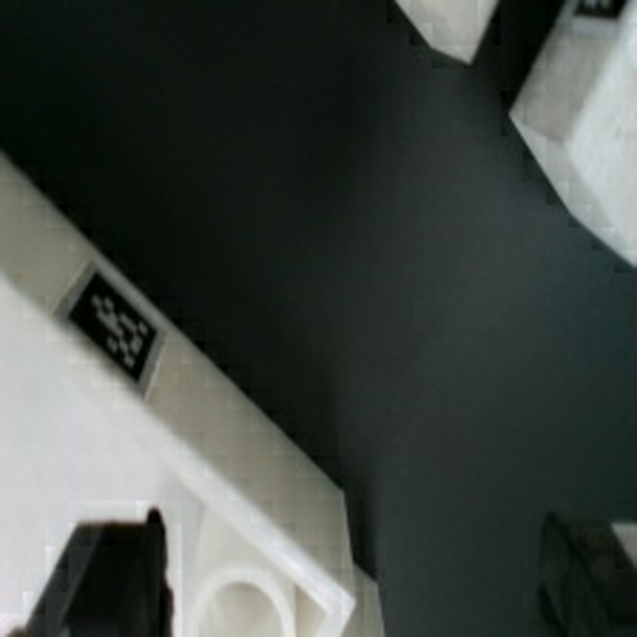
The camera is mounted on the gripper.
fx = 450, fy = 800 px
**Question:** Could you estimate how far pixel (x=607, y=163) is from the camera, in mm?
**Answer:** 112

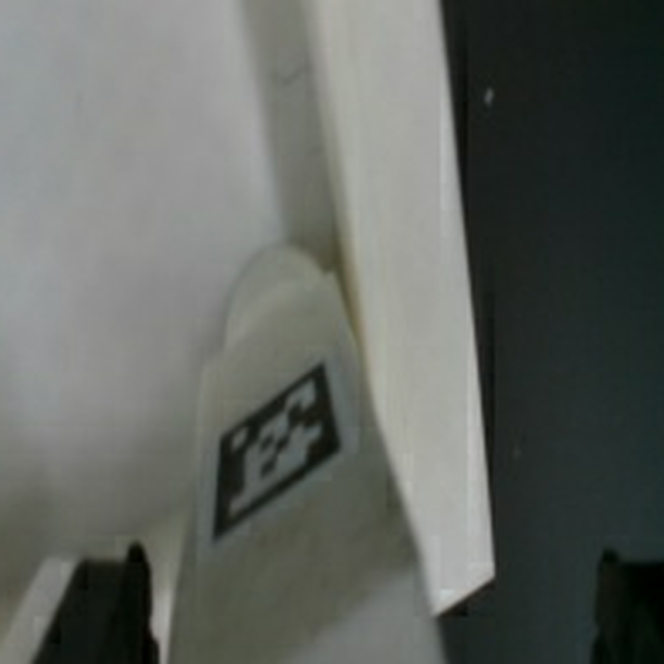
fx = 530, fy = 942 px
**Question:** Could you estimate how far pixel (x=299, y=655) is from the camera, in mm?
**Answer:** 64

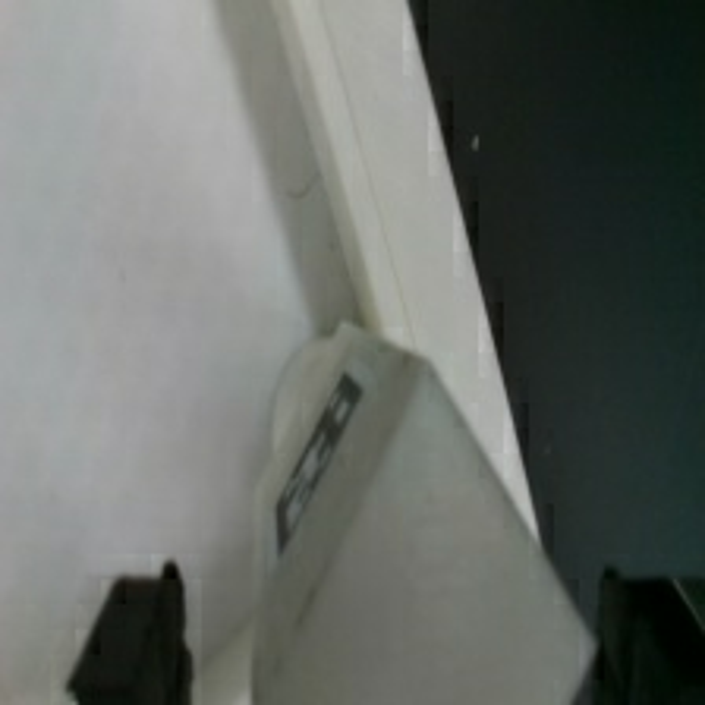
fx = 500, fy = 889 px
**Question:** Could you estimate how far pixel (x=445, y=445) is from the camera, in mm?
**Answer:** 63

